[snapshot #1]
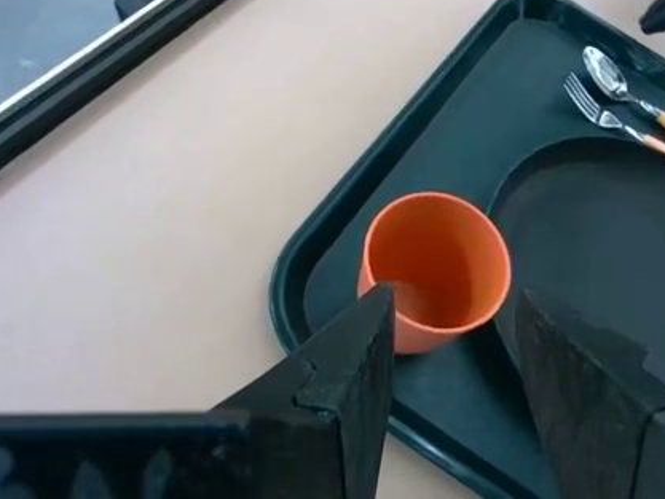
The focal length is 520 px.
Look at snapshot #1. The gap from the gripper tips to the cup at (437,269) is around 22.6 centimeters.
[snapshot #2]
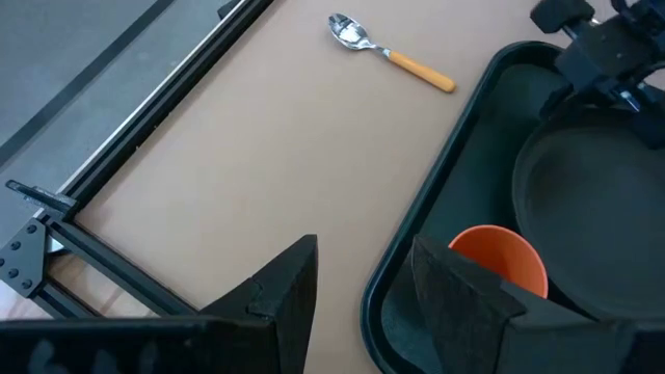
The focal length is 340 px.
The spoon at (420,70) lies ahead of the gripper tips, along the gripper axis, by 36.0 centimeters.
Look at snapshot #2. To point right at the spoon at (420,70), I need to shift 9.7 centimeters right and 5.3 centimeters up.
